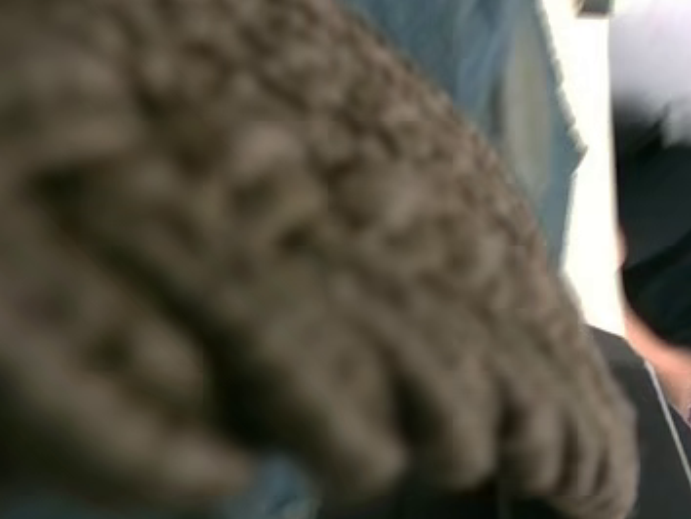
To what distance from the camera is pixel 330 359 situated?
4.5cm

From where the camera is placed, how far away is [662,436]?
0.07 metres

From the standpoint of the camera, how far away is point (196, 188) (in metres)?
0.04

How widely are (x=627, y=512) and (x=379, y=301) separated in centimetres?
3.0

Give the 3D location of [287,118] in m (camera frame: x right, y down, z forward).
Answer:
(-0.003, -0.008, 0.047)

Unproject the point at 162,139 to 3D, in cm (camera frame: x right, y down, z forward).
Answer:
(-0.9, -0.6, 4.3)

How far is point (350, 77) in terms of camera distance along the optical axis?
0.167ft

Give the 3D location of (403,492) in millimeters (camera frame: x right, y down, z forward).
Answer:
(5, 20, 65)

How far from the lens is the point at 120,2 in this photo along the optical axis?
1.67 inches

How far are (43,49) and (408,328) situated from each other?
0.02 meters

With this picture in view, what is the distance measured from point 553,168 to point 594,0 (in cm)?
19.3

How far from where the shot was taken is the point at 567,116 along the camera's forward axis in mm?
504

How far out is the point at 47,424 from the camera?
0.127 ft

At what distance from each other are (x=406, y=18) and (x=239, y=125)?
0.848 ft

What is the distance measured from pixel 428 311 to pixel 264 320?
11mm

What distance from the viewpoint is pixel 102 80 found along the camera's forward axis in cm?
4.1

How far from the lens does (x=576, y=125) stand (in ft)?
1.73
